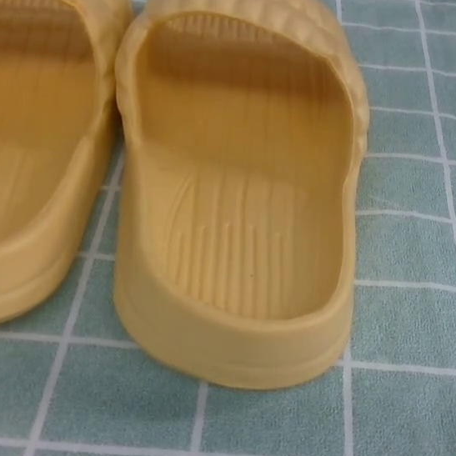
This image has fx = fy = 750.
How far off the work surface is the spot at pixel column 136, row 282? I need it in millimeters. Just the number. 28
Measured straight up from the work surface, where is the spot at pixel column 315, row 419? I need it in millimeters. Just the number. 0
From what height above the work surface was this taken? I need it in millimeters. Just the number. 205
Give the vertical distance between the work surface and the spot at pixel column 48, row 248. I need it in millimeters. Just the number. 23
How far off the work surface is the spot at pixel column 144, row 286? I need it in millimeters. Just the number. 31
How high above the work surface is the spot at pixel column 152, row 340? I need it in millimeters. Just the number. 16
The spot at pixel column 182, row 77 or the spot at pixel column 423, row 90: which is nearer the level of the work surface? spot at pixel column 423, row 90
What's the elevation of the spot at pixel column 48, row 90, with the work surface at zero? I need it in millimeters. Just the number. 17
